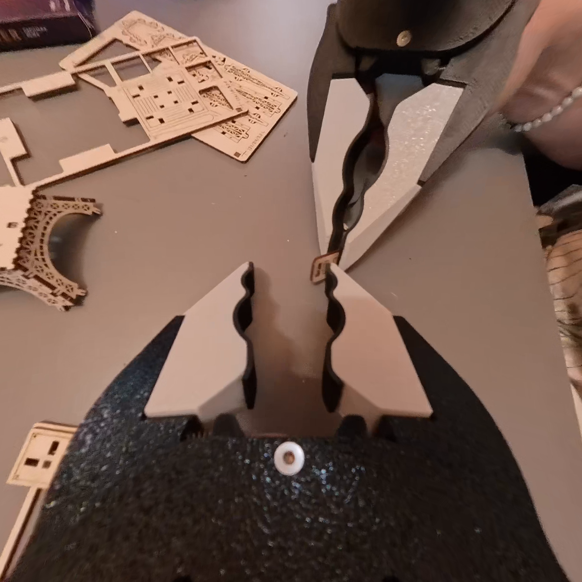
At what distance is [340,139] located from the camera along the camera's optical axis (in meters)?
0.133

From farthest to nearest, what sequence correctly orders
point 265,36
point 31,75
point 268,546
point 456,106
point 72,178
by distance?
1. point 265,36
2. point 31,75
3. point 72,178
4. point 456,106
5. point 268,546

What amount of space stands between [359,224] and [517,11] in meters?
0.097

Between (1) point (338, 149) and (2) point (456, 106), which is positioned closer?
(2) point (456, 106)

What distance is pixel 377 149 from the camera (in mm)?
204

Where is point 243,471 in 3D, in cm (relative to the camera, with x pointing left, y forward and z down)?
(0.9, 4.8, 3.5)

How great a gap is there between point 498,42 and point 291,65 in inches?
7.25

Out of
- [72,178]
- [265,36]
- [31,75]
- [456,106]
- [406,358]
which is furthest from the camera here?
[265,36]

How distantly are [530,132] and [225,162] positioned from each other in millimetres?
258

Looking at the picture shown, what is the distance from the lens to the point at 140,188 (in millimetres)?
168

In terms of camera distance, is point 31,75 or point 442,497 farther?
point 31,75

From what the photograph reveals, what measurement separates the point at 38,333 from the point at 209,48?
10.12 inches

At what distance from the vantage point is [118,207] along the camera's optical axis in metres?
0.162

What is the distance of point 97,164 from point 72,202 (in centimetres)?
3.9

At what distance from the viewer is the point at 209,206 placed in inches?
6.71

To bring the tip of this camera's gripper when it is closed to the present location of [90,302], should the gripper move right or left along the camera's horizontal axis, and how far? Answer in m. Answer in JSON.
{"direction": "left", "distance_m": 0.117}

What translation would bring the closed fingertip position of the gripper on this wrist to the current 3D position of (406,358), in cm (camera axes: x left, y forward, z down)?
(-3.6, -7.6, 3.6)

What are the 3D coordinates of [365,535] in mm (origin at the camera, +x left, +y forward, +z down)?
(-12, 41, 41)

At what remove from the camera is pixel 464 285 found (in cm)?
17.5

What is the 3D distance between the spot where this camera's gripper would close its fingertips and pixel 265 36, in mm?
241

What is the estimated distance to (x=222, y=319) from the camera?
0.092 metres

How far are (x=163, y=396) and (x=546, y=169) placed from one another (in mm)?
430

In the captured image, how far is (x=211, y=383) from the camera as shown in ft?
0.228

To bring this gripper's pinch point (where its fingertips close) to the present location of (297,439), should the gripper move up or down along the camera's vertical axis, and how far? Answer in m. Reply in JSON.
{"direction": "down", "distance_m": 0.047}

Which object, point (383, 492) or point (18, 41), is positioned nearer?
point (383, 492)

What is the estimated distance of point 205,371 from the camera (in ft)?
0.238

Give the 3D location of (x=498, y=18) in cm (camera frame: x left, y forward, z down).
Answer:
(-8.0, 9.5, -10.6)
